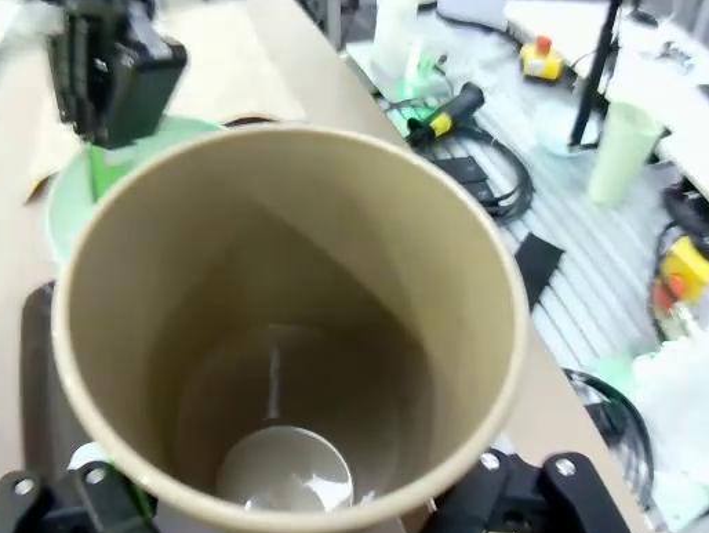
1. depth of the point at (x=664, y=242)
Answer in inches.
26.8 in
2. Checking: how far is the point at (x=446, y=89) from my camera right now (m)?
0.922 m
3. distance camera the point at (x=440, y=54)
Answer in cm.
91.2 cm
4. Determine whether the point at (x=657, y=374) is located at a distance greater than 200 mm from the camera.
yes
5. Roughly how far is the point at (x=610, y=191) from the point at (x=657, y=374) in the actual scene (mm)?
344 mm
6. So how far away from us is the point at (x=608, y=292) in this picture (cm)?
63.6 cm
